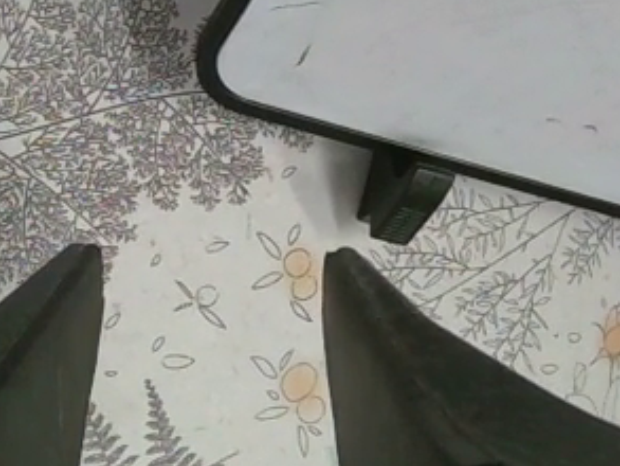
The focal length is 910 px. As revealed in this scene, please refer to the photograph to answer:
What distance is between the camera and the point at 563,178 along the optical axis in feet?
0.944

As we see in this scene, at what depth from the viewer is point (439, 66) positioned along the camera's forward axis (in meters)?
0.242

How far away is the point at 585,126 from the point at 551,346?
0.096 metres

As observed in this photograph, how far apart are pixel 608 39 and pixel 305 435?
145 millimetres

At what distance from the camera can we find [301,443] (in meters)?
0.288

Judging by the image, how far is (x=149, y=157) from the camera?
0.260 m

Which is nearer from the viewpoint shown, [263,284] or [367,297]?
[367,297]

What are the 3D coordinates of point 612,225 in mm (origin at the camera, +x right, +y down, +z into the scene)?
(110, -4, 347)

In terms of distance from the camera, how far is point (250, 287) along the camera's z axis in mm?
277

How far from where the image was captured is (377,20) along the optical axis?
0.226 meters

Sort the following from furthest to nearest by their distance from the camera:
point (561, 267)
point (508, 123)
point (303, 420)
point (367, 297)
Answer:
1. point (561, 267)
2. point (303, 420)
3. point (508, 123)
4. point (367, 297)

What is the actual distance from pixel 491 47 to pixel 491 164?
0.048 meters

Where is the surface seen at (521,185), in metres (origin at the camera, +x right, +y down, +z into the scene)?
(0.064, -0.015, 0.288)

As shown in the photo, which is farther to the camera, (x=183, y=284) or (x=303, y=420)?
(x=303, y=420)

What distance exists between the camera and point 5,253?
24.2 cm

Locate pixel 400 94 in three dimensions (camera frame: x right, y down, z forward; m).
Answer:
(0.024, -0.038, 0.250)

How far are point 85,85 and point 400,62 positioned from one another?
8.7 cm

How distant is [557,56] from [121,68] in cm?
12.0

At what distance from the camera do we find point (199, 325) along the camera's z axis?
27.0cm

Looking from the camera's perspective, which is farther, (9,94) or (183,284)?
(183,284)

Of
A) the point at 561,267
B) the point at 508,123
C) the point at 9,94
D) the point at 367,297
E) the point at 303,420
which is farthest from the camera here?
the point at 561,267

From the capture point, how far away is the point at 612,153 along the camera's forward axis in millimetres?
281
